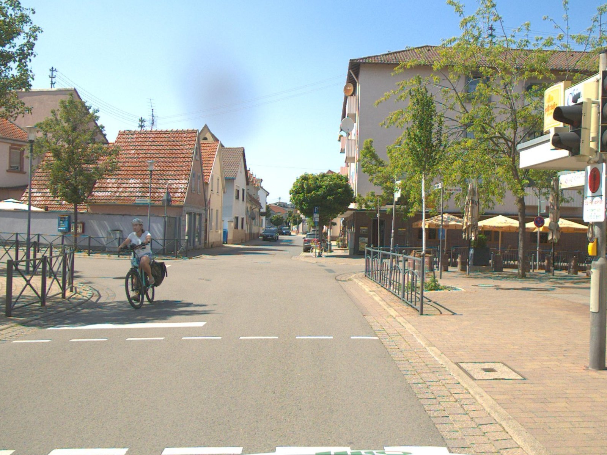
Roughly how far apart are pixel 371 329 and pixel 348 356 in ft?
6.41

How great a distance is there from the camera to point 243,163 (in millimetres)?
63029

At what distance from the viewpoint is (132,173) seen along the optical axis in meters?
40.1

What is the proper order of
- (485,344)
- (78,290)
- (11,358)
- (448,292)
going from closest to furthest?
1. (11,358)
2. (485,344)
3. (448,292)
4. (78,290)

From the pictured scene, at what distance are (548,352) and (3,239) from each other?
35.4 metres

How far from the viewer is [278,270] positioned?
2313cm

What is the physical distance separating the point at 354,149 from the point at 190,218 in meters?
11.8

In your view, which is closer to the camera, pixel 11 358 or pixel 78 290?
pixel 11 358

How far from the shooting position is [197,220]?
41.8 meters

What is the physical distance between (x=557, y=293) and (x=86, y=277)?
14546 mm

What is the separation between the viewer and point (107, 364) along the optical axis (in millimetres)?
6855

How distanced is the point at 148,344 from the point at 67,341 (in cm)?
129

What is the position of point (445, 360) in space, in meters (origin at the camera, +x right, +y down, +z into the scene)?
(1.62, 1.44, 6.94)

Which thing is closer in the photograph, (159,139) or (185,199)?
(185,199)

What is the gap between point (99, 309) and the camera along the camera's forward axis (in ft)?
40.6

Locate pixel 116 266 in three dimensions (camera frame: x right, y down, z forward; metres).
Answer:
(-7.29, 1.45, 24.27)

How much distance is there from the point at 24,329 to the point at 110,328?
1.29 m

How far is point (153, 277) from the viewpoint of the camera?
13.1 metres

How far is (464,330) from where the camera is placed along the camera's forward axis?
8.85m

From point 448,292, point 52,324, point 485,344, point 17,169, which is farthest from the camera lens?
point 17,169

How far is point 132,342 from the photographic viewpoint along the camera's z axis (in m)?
8.06

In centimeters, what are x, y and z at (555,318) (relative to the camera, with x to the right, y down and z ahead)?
(410, 141, 981)

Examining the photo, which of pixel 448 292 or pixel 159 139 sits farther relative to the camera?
pixel 159 139
